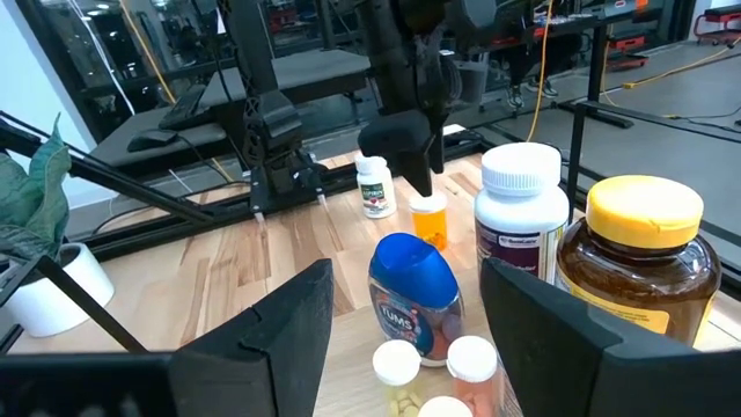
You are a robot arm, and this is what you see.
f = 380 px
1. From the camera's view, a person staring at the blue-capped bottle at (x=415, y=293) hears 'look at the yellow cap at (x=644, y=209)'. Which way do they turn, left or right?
Right
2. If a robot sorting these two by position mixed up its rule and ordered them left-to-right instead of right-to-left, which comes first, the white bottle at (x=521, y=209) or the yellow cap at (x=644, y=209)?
The white bottle
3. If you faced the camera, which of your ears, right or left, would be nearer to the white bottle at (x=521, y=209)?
Left
